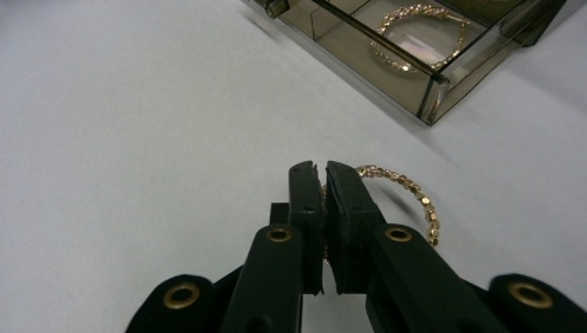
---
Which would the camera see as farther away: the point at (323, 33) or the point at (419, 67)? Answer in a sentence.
Of the point at (323, 33) and the point at (419, 67), the one farther from the camera is the point at (323, 33).
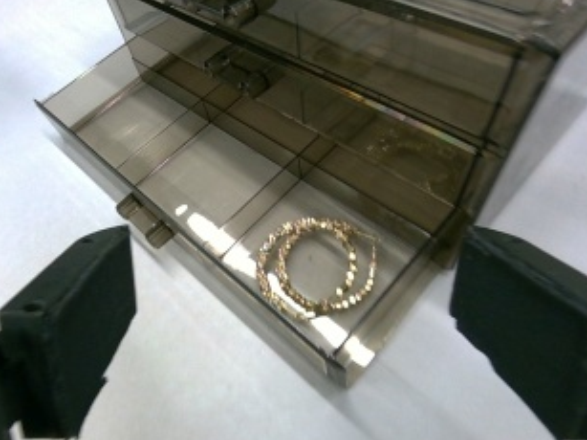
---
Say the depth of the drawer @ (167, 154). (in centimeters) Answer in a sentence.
The drawer @ (167, 154) appears at a camera distance of 24 cm.
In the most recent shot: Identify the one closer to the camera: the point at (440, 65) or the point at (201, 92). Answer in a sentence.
Of the point at (440, 65) and the point at (201, 92), the lower depth value goes to the point at (440, 65).
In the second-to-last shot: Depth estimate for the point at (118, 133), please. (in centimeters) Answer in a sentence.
The z-distance from the camera to the point at (118, 133) is 16 cm.
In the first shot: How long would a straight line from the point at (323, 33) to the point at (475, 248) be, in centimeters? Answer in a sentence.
The real-world distance between the point at (323, 33) and the point at (475, 248) is approximately 12 cm.
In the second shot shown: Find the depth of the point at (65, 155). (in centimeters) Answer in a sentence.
Along the camera's viewing axis, the point at (65, 155) is 24 cm out.
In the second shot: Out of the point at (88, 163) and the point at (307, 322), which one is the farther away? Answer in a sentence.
Of the two, the point at (88, 163) and the point at (307, 322), the farther is the point at (88, 163).
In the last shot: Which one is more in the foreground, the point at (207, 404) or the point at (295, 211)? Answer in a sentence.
Of the point at (207, 404) and the point at (295, 211), the lower depth value goes to the point at (207, 404).
